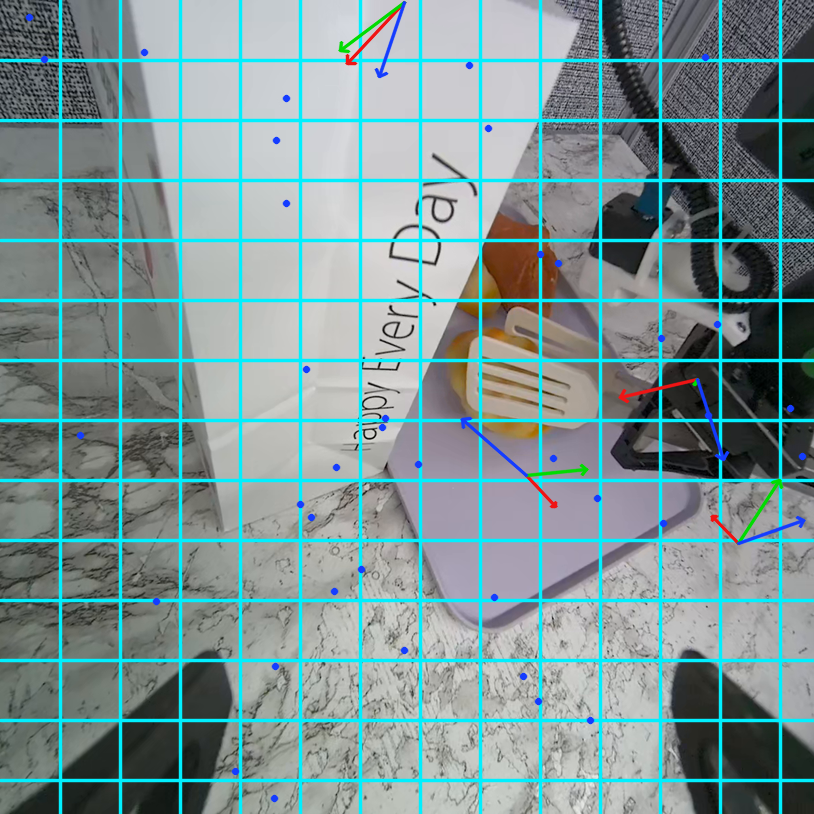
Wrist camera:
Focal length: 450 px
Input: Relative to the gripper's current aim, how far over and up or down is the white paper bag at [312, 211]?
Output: 39 mm left and 78 mm up, roughly.
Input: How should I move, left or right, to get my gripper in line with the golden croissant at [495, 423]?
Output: Easy: right.
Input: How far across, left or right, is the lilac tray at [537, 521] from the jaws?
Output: Estimate: 74 mm right.
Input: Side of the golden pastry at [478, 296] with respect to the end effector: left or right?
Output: The answer is right.
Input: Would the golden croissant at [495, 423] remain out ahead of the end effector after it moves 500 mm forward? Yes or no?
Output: No
